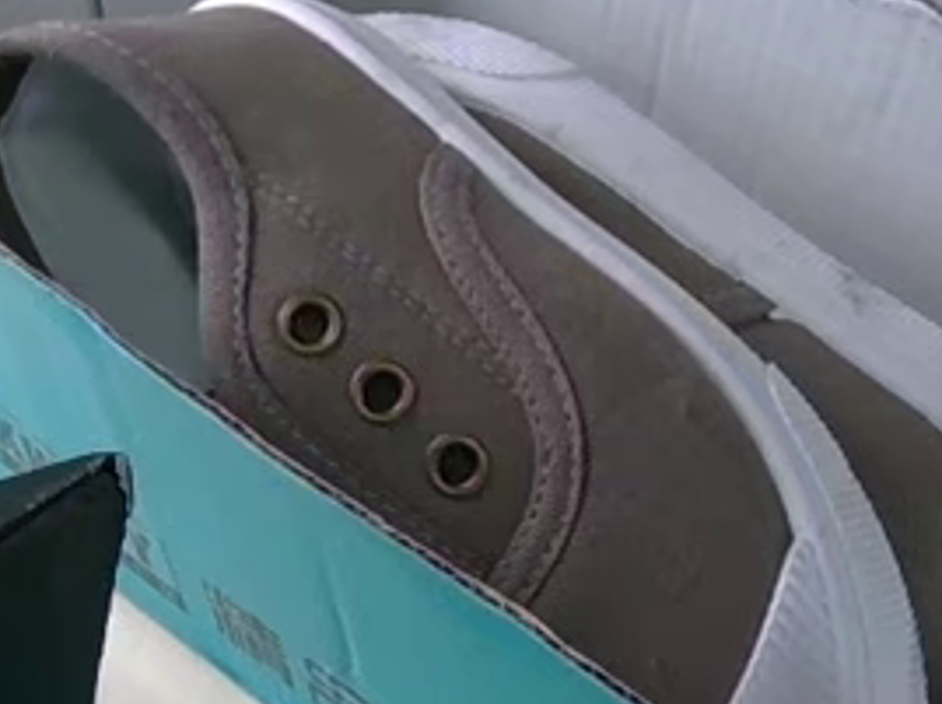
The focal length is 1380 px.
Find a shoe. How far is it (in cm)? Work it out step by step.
Position in the image: (404, 309)
Endpoints: (36, 29), (924, 647)
Size in the image = sqrt((924 - 36)**2 + (647 - 29)**2) = 1082 px
Actual size ~ 12.1 cm
Distance from the camera = focal length * actual size / size in the image = 1380 * 12.1 / 1082 = 15.4 cm
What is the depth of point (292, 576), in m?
0.146
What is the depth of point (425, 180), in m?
0.157
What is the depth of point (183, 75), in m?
0.157
